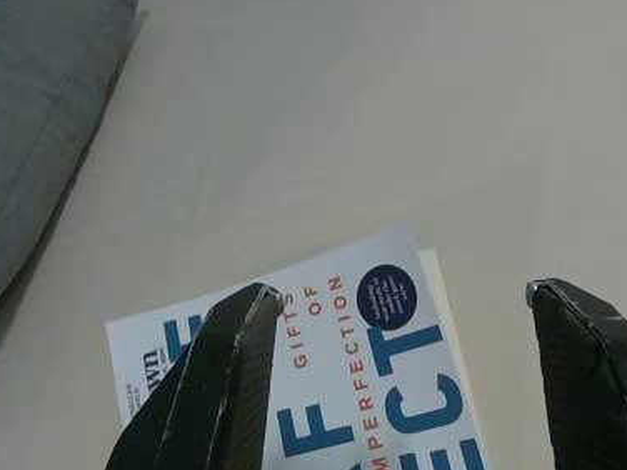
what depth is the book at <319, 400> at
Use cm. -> 36.2 cm
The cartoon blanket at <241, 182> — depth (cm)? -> no cartoon blanket visible
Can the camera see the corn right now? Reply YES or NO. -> NO
